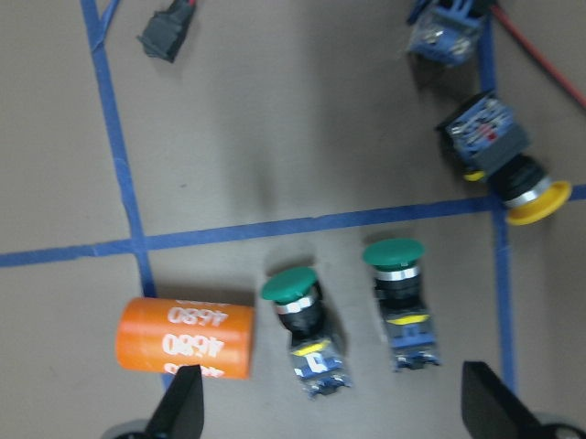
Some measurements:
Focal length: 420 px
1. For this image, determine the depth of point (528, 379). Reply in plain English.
About 29.9 centimetres from the camera.
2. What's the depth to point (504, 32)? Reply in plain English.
The camera is 25.9 centimetres from point (504, 32).
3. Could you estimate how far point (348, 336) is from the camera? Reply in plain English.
Point (348, 336) sits about 30.0 centimetres away.
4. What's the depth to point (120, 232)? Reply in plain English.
29.1 centimetres.
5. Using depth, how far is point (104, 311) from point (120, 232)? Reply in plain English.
It's about 6.0 centimetres.
